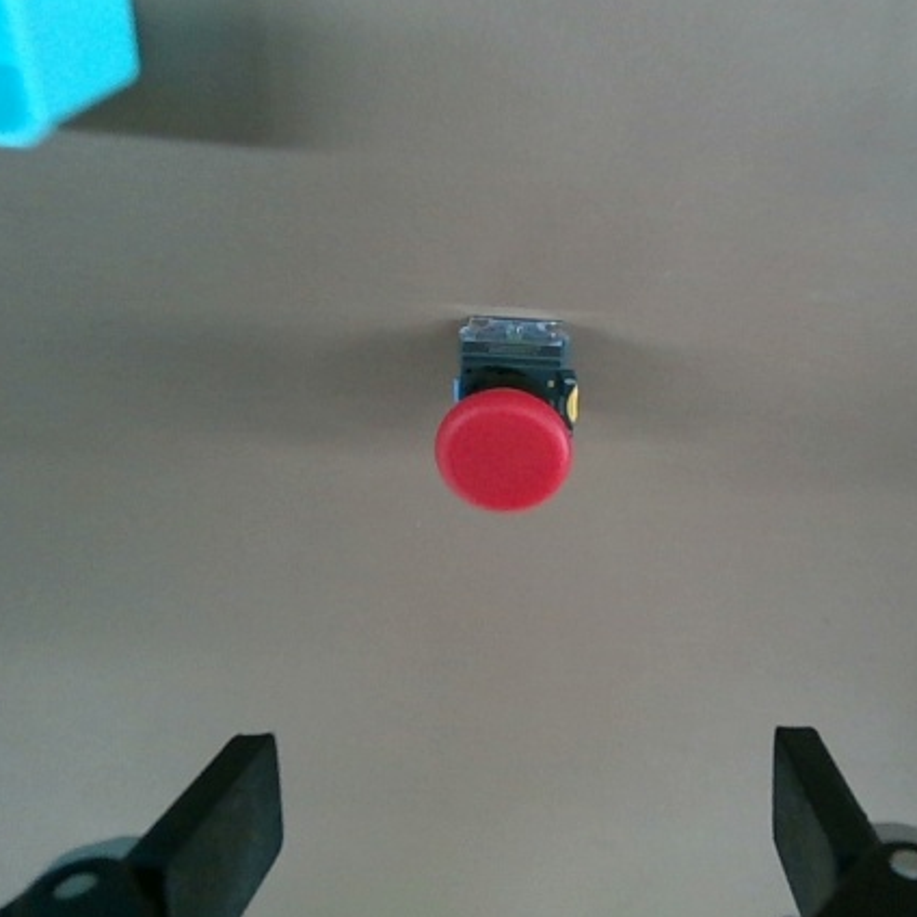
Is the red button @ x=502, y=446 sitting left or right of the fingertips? left
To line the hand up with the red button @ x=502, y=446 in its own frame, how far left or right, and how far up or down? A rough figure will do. left: 1in, up: 2in
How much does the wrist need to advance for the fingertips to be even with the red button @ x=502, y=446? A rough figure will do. 3in
